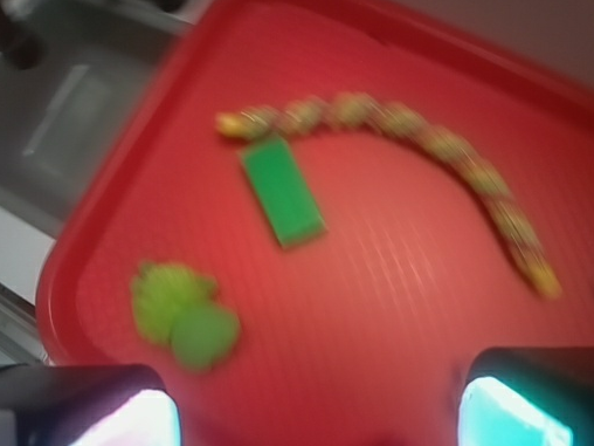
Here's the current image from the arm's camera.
depth reading for the surface at [38, 354]:
23.5 cm
depth to the surface at [533, 129]:
24.3 cm
depth reading for the surface at [522, 63]:
24.1 cm
